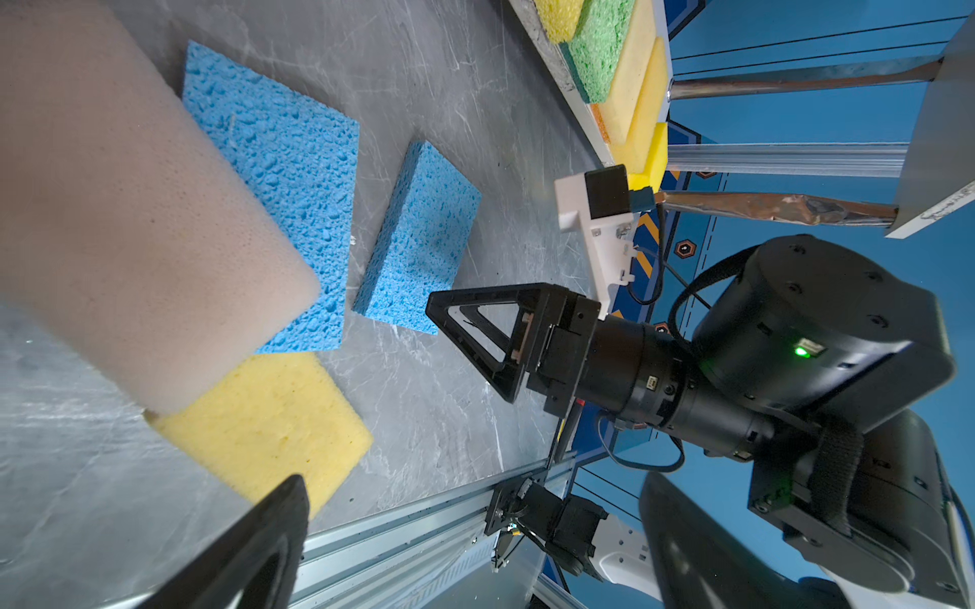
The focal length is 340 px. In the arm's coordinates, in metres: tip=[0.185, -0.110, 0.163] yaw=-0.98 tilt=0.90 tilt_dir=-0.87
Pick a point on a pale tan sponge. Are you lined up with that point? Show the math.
Pale tan sponge: pixel (150, 261)
Spot straight below the gripper: (271, 350)
Offset right in the image ≈ -0.032 m
Offset up in the image ≈ 0.051 m
Image right, in the arm's axes = (cos(yaw), sin(yaw)) = (cos(-0.98), sin(-0.98)) = (0.557, -0.830)
Image up, in the arm's axes = (-sin(yaw), cos(yaw)) = (0.830, 0.557)
Move = offset right × image right + offset up × image up = -0.032 × (0.557, -0.830) + 0.051 × (0.830, 0.557) = (0.025, 0.055) m
Goal = tip + move = (0.185, -0.110) + (0.025, 0.055) = (0.210, -0.055) m
Distance to move = √(0.025² + 0.055²) = 0.060 m
Lined up (within 0.02 m)? 0.060 ≥ 0.02, so no
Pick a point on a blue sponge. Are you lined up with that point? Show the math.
Blue sponge: pixel (286, 140)
Spot straight below the gripper: (271, 350)
Offset right in the image ≈ 0.033 m
Offset up in the image ≈ 0.086 m
Image right, in the arm's axes = (cos(yaw), sin(yaw)) = (cos(-0.98), sin(-0.98)) = (0.557, -0.830)
Image up, in the arm's axes = (-sin(yaw), cos(yaw)) = (0.830, 0.557)
Move = offset right × image right + offset up × image up = 0.033 × (0.557, -0.830) + 0.086 × (0.830, 0.557) = (0.090, 0.021) m
Goal = tip + move = (0.185, -0.110) + (0.090, 0.021) = (0.275, -0.089) m
Distance to move = √(0.090² + 0.021²) = 0.092 m
Lined up (within 0.02 m)? 0.092 ≥ 0.02, so no
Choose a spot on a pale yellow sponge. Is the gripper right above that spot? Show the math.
Pale yellow sponge: pixel (617, 108)
Spot straight below the gripper: (271, 350)
Offset right in the image ≈ 0.306 m
Offset up in the image ≈ 0.116 m
Image right, in the arm's axes = (cos(yaw), sin(yaw)) = (cos(-0.98), sin(-0.98)) = (0.557, -0.830)
Image up, in the arm's axes = (-sin(yaw), cos(yaw)) = (0.830, 0.557)
Move = offset right × image right + offset up × image up = 0.306 × (0.557, -0.830) + 0.116 × (0.830, 0.557) = (0.267, -0.189) m
Goal = tip + move = (0.185, -0.110) + (0.267, -0.189) = (0.452, -0.299) m
Distance to move = √(0.267² + (-0.189)²) = 0.327 m
Lined up (within 0.02 m)? 0.327 ≥ 0.02, so no
